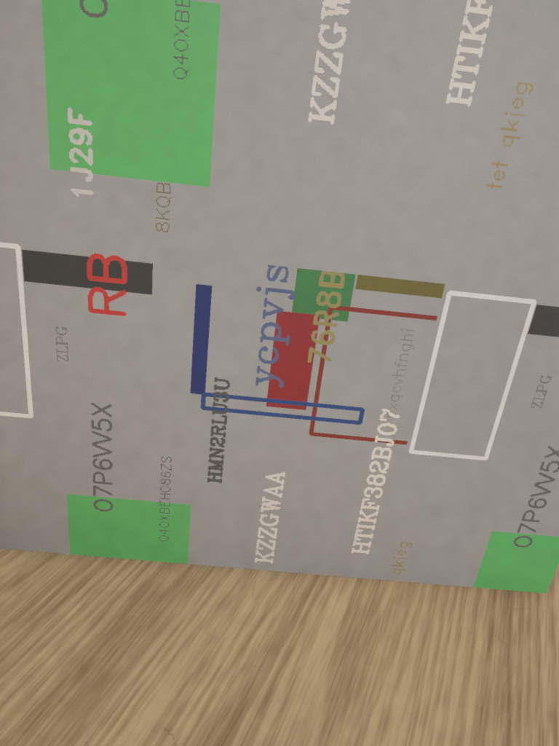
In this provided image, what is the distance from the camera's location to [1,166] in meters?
0.15

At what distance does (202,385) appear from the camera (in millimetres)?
173

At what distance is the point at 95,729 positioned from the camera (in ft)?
0.49

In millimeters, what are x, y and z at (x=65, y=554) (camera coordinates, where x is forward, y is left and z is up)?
(201, 71, -60)

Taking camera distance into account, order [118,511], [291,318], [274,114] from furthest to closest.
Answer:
[118,511] > [291,318] > [274,114]

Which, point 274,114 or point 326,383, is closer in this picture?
point 274,114

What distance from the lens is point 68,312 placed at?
0.16 m

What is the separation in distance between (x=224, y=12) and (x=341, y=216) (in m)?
0.05

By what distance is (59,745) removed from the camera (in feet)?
0.48

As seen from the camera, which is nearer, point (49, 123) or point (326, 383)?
point (49, 123)

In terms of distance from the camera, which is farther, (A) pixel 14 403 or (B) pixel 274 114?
(A) pixel 14 403

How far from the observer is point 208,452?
0.601 ft

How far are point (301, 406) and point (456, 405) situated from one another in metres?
0.05

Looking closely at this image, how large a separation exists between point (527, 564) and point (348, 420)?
0.277 ft

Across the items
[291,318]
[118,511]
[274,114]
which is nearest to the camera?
[274,114]

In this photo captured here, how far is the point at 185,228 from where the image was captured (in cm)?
15.4

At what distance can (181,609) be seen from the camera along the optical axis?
0.610 ft

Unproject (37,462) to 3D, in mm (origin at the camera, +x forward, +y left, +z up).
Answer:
(185, 74, -28)

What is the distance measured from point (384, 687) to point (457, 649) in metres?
0.03

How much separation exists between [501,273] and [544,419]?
0.160 ft

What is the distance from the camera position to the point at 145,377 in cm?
17.2

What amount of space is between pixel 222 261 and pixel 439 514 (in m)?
0.11

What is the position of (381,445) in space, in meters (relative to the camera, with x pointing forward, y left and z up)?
(0.182, -0.031, -0.022)
